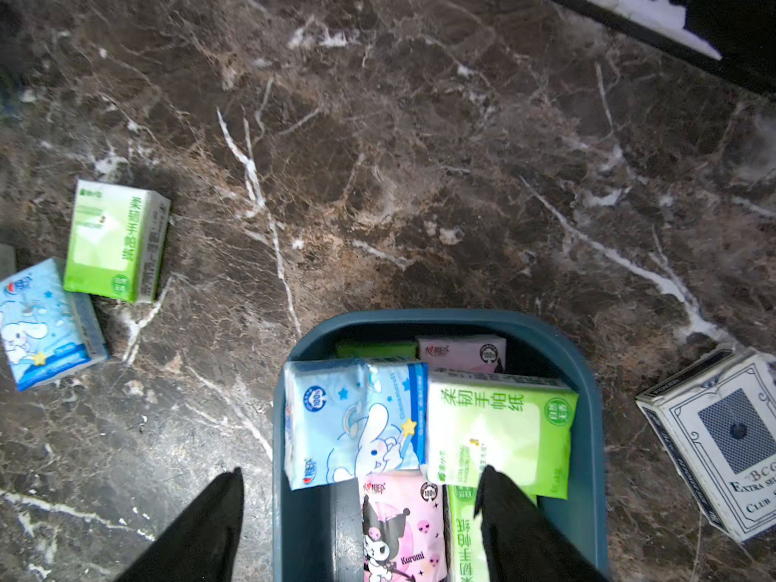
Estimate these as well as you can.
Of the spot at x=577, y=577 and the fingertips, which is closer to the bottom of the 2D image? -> The spot at x=577, y=577
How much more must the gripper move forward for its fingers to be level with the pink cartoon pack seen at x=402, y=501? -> Roughly 6.4 centimetres
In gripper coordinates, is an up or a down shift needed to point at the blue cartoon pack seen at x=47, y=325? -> Down
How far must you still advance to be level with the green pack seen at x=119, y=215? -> Roughly 15.3 centimetres
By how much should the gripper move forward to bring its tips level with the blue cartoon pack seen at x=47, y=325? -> Roughly 12.7 centimetres
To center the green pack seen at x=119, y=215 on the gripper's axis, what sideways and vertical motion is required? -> Left 16.0 centimetres, then up 3.5 centimetres
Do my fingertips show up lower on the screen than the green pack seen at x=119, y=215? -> Yes
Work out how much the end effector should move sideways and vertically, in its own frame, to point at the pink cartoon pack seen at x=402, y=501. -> Right 2.6 centimetres, then down 10.5 centimetres
